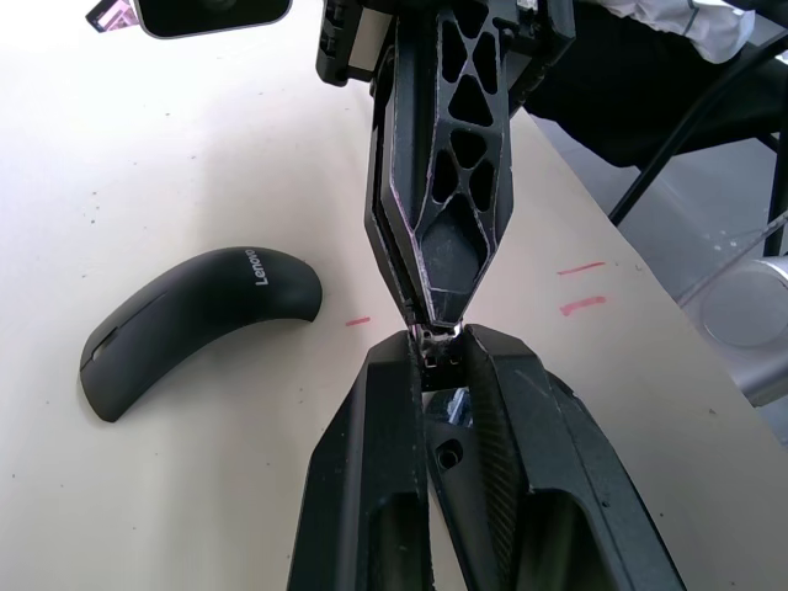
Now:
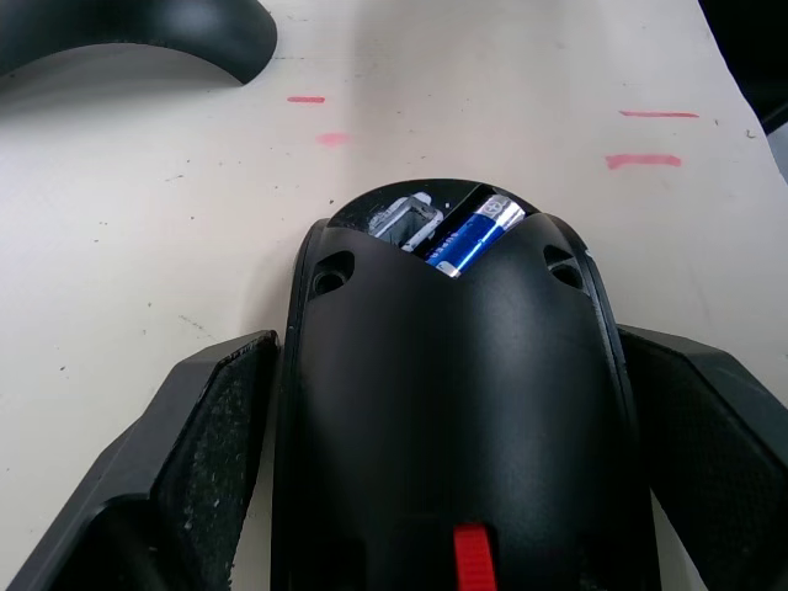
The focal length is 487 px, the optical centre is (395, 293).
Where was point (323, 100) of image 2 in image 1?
[368, 319]
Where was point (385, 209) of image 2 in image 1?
[452, 399]
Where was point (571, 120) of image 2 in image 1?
[530, 288]
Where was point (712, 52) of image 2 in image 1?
[597, 213]
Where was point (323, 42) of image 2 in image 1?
[348, 274]
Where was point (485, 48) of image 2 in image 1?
hidden
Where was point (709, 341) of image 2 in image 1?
[660, 415]
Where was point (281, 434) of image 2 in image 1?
[463, 551]
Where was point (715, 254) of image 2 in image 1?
[645, 356]
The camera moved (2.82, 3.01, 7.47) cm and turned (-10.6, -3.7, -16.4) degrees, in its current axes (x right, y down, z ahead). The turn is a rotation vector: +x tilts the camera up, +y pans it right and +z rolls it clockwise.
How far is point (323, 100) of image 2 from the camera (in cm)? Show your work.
Same point in image 1: (368, 319)
Lens distortion: small
Corrected for the turn = (368, 319) rotated by (10.6, 3.7, 16.4) degrees = (406, 225)
Disparity in y = 225 − 100 = 125 px
Pixels from centre = 225 − 293 = -68 px
Depth = (focal length × move down − pixels from centre × move ahead) ÷ disparity = (487 × 3.01 − (-68) × 7.47) ÷ 125 = (1465.87 − (-507.96)) ÷ 125 = 1973.83 ÷ 125 = 15.8 cm
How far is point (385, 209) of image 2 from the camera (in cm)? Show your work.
Same point in image 1: (452, 399)
Lens distortion: small
Corrected for the turn = (452, 399) rotated by (10.6, 3.7, 16.4) degrees = (463, 325)
Disparity in y = 325 − 209 = 116 px
Pixels from centre = 325 − 293 = 32 px
Depth = (focal length × move down − pixels from centre × move ahead) ÷ disparity = (487 × 3.01 − 32 × 7.47) ÷ 116 = (1465.87 − 239.04) ÷ 116 = 1226.83 ÷ 116 = 10.6 cm
